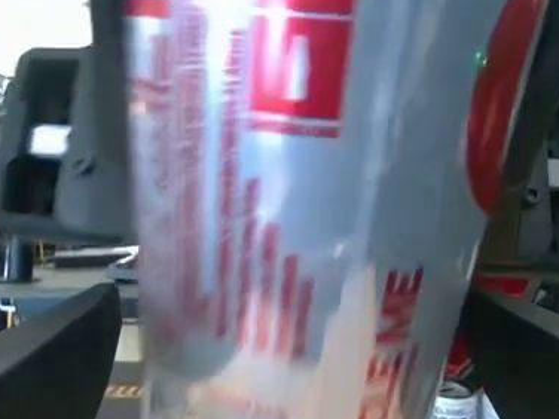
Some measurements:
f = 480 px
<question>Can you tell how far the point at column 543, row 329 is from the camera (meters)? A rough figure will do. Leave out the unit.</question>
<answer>0.08</answer>
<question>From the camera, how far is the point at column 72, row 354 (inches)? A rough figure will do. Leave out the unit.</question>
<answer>3</answer>
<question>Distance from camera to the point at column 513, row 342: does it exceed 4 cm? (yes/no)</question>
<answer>yes</answer>
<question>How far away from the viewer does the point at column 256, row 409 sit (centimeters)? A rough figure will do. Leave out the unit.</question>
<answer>7</answer>
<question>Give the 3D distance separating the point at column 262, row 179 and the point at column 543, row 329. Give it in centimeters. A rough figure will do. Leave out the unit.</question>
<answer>6</answer>
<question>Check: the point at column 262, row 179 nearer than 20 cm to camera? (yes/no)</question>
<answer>yes</answer>
